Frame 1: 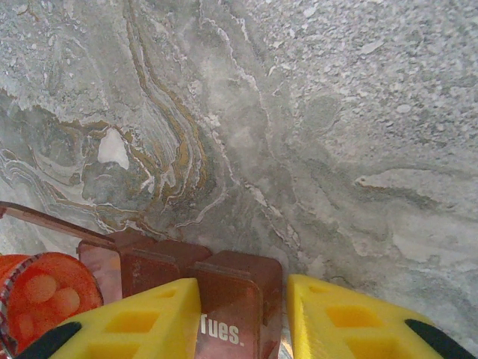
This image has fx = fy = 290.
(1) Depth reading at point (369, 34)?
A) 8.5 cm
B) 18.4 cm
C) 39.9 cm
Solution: A
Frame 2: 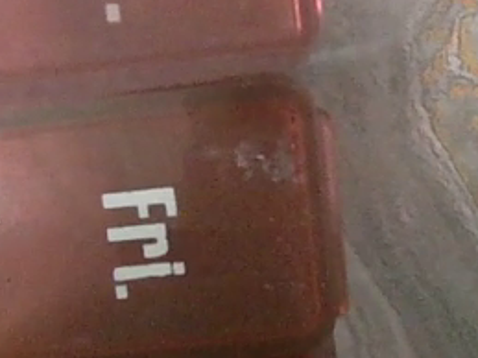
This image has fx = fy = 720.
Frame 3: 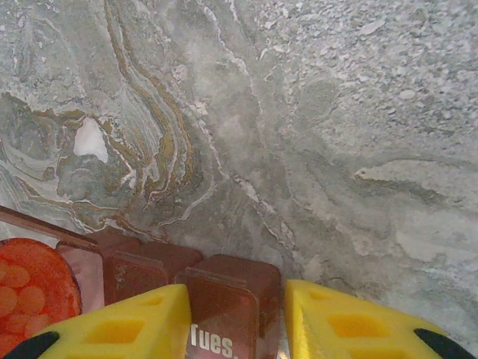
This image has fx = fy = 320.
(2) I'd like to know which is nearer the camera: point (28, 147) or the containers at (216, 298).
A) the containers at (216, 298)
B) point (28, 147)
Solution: A
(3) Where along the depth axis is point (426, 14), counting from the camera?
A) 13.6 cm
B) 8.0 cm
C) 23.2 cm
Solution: B
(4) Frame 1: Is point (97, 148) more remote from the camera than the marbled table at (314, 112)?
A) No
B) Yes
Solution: B
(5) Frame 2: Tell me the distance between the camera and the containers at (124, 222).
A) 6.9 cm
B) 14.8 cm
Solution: A
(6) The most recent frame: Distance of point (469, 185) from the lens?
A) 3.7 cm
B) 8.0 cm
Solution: B
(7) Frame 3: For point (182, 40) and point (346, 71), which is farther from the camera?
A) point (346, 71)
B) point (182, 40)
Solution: B
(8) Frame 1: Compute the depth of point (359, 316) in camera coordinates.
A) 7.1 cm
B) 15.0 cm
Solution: A
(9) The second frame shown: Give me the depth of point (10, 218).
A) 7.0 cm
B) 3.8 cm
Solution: A
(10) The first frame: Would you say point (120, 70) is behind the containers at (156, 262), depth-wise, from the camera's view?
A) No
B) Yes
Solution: B
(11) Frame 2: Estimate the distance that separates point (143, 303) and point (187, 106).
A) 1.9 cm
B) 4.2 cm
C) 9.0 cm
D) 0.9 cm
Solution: A
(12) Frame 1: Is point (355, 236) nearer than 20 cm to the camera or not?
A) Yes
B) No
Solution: A
